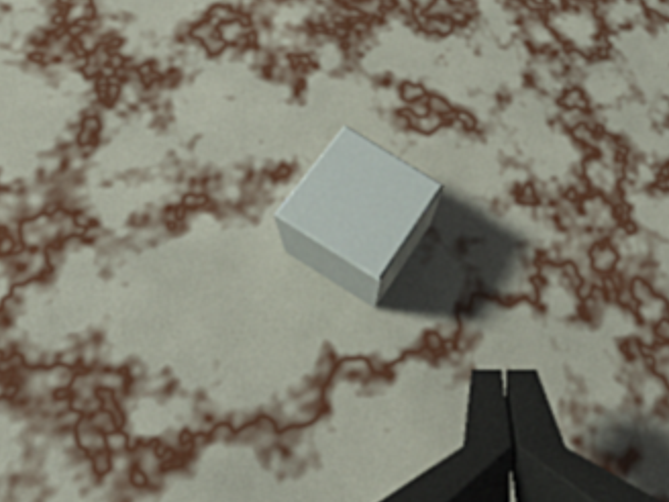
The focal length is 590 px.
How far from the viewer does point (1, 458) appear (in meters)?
0.17

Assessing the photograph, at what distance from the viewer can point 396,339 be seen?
0.18 m

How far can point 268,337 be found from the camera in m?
0.18

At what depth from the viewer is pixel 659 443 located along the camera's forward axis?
168 mm

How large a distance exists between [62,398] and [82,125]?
0.280 feet

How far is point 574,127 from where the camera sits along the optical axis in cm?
20.3

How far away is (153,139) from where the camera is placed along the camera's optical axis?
0.668 ft

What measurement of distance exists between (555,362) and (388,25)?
13.5 cm

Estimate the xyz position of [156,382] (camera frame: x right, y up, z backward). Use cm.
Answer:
(-4.8, -3.7, -18.0)

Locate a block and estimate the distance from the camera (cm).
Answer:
(357, 215), 15.8 cm

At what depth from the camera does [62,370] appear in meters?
0.18

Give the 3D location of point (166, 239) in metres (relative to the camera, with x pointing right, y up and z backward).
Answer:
(-0.050, 0.004, -0.193)

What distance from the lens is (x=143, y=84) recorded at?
0.21m
